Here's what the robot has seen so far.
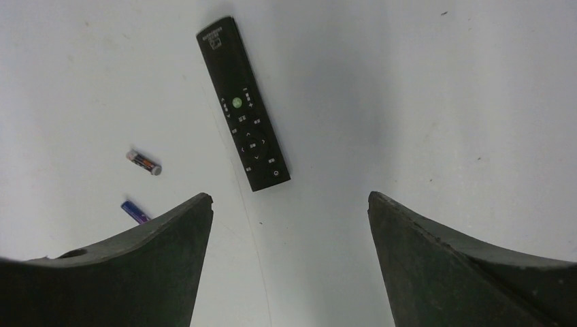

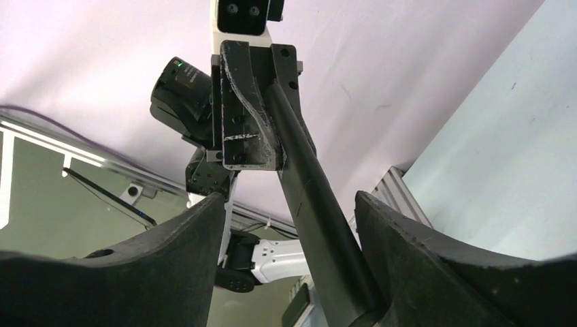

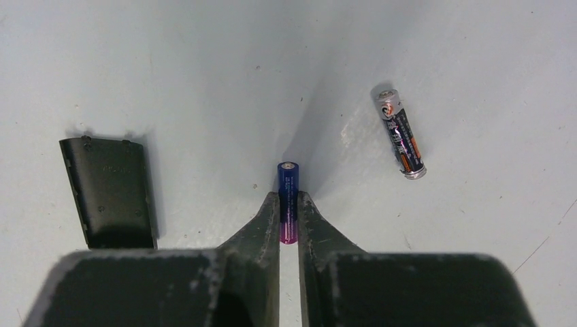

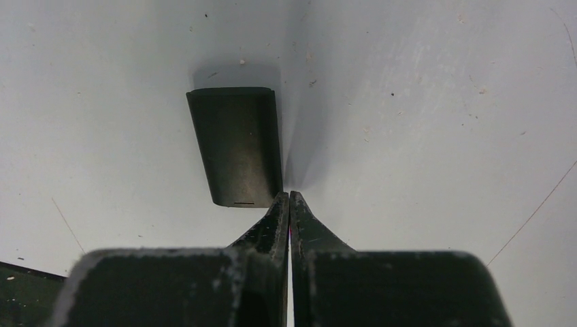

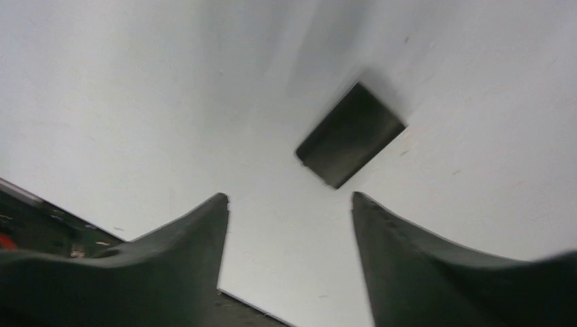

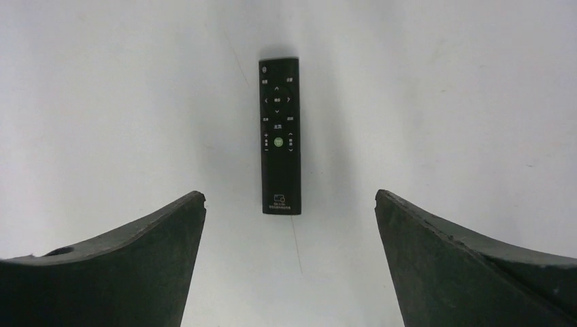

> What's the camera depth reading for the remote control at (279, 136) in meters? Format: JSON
{"estimate_m": 0.283}
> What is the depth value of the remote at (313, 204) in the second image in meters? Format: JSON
{"estimate_m": 0.131}
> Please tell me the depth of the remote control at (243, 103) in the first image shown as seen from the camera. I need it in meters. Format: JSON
{"estimate_m": 0.257}
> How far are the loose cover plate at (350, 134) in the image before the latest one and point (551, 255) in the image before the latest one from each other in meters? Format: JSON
{"estimate_m": 0.155}
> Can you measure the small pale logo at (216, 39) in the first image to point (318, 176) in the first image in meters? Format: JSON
{"estimate_m": 0.150}
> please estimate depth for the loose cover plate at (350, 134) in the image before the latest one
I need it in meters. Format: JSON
{"estimate_m": 0.182}
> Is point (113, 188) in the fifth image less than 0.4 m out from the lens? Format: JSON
{"estimate": true}
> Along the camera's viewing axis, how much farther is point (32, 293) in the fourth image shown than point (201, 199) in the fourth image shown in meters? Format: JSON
{"estimate_m": 0.056}
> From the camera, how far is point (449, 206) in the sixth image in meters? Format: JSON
{"estimate_m": 0.265}
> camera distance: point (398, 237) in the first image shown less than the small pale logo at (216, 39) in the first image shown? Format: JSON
{"estimate": true}
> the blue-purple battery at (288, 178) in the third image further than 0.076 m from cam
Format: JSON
{"estimate": true}
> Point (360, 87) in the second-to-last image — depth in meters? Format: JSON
{"estimate_m": 0.172}
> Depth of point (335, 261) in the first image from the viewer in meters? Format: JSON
{"estimate_m": 0.264}
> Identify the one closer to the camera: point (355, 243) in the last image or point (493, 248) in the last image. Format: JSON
{"estimate": "point (493, 248) in the last image"}
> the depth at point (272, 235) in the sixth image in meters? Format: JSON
{"estimate_m": 0.305}
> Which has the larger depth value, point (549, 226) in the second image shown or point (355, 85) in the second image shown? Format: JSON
{"estimate": "point (355, 85) in the second image shown"}
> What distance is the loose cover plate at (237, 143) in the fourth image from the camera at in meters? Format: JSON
{"estimate_m": 0.136}
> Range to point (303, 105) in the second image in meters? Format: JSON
{"estimate_m": 0.692}
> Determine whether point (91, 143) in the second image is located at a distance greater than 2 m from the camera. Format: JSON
{"estimate": false}
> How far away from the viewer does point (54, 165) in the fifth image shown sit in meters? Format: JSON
{"estimate_m": 0.239}
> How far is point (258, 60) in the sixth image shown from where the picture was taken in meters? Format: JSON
{"estimate_m": 0.295}
